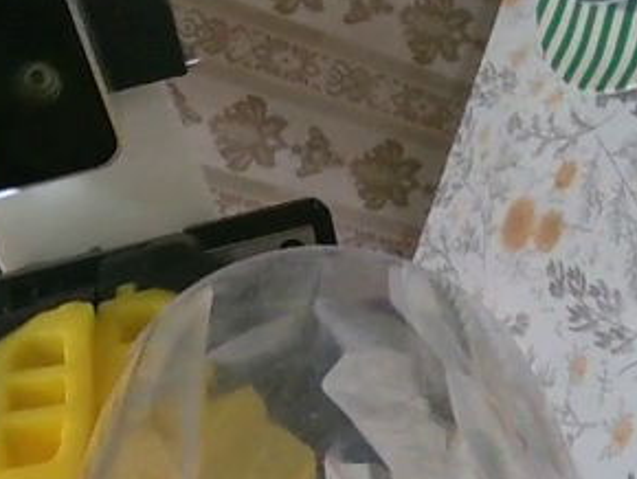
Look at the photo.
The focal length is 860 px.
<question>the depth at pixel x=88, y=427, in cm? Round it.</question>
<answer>about 13 centimetres</answer>
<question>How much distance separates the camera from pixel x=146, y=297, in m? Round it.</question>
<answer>about 0.16 metres</answer>
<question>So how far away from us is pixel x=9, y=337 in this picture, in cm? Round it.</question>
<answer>about 16 centimetres</answer>
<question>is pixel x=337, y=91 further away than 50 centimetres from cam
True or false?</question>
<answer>true</answer>
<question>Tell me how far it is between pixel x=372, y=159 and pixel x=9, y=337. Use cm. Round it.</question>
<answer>about 67 centimetres</answer>
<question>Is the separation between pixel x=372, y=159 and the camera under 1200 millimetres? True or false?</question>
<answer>true</answer>
